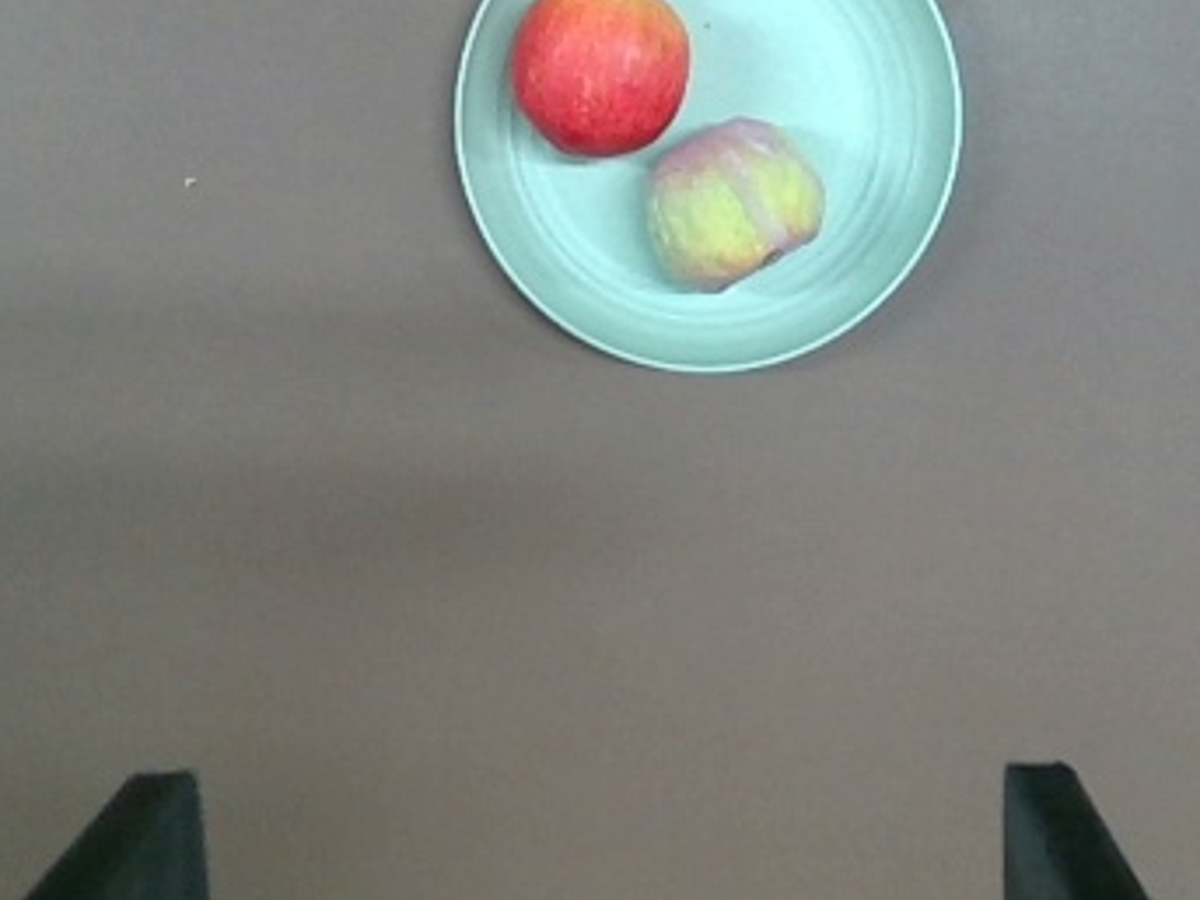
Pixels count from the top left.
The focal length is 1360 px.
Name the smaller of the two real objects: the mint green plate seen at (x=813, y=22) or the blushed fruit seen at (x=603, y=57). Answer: blushed fruit
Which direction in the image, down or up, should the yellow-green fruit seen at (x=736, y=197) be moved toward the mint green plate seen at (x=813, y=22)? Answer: up
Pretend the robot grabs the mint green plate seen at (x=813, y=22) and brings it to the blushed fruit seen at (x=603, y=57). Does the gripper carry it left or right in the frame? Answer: left
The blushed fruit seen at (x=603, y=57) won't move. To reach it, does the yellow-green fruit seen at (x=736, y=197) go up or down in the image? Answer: up
